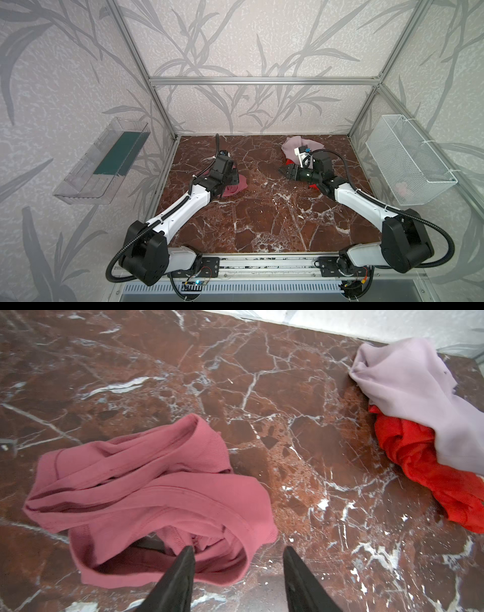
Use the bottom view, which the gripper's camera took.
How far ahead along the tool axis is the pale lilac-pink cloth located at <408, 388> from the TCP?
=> 23.8 centimeters.
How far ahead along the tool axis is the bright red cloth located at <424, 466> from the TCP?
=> 19.0 centimeters.
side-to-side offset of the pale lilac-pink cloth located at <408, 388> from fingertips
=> Right by 28.4 centimeters.
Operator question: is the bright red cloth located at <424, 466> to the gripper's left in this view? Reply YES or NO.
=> NO.
